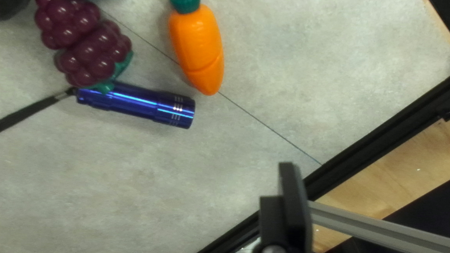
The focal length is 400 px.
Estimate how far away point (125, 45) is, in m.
0.267
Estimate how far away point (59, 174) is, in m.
0.381
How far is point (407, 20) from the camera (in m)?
0.314
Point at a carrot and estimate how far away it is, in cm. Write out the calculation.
Position in the image: (194, 30)
Endpoints: (173, 47), (219, 33)
Size in the image = √((219 - 173)² + (47 - 33)²) = 48 px
True size ≈ 3.2 cm
Distance from the camera = focal length · true size / size in the image = 400 · 3.2 / 48 = 26.7 cm
